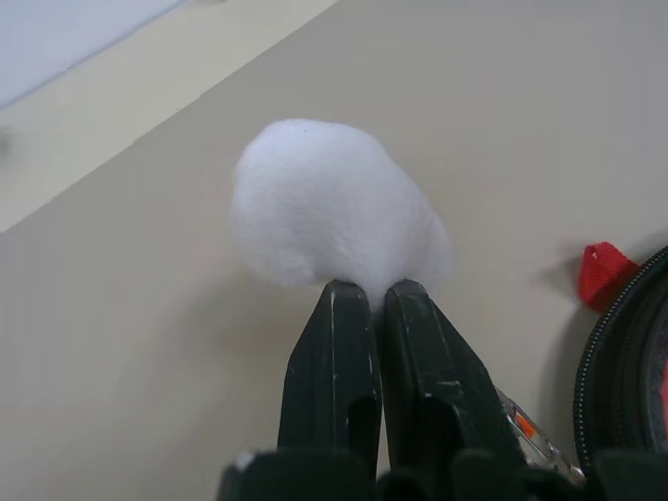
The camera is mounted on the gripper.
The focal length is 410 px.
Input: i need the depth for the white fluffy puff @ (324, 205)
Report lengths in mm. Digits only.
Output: 89
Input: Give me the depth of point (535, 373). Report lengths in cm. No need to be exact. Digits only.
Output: 15
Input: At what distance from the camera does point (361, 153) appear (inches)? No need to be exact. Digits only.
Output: 4
